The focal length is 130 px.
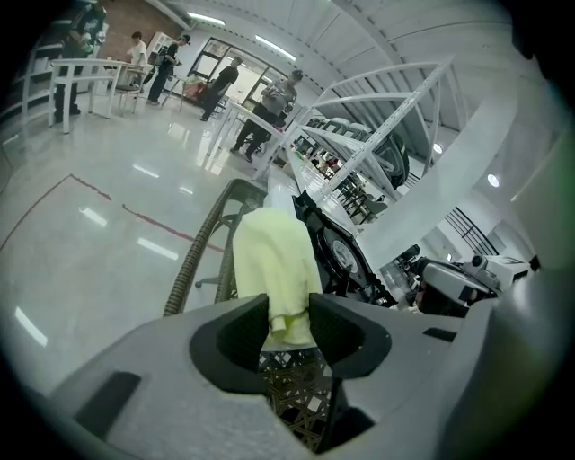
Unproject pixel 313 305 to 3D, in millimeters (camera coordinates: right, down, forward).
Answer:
(19, 56, 87)

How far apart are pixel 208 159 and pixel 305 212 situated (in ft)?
6.301

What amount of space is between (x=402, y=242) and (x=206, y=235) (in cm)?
101.7

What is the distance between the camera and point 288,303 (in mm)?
90

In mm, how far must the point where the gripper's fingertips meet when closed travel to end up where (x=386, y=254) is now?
954

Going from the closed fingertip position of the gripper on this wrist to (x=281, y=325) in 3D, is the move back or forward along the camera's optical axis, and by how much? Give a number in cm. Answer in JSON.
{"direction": "back", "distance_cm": 2.5}

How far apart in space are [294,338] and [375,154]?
0.854m

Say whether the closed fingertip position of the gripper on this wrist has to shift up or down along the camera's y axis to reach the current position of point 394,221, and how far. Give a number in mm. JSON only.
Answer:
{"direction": "up", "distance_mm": 90}

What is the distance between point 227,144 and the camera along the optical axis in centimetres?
223.7

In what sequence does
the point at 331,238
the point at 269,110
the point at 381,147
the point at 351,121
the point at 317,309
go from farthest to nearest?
the point at 269,110 → the point at 351,121 → the point at 381,147 → the point at 331,238 → the point at 317,309

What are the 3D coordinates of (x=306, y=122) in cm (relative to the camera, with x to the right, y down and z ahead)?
(34.3, -179.0, 196.1)

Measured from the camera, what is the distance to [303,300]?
0.306 ft

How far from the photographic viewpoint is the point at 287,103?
173.3cm

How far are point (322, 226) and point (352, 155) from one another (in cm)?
58.1

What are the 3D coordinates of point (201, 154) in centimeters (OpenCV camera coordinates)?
(-115.5, -99.7, 153.2)

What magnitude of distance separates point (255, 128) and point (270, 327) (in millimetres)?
2650

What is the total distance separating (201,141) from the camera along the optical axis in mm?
1747

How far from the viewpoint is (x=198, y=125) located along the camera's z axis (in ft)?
6.779

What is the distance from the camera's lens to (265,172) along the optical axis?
2.292m

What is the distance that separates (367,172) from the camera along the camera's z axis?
3.400 ft

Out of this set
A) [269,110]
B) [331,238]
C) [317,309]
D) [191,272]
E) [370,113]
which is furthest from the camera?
[269,110]

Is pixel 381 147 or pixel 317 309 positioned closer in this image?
pixel 317 309

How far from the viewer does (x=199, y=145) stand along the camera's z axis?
5.377 ft

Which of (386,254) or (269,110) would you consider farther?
(269,110)

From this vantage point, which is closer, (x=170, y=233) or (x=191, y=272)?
(x=191, y=272)

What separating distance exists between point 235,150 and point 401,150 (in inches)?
99.20

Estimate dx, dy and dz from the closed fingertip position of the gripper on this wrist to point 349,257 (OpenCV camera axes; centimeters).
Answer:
(11.0, 0.4, 13.0)
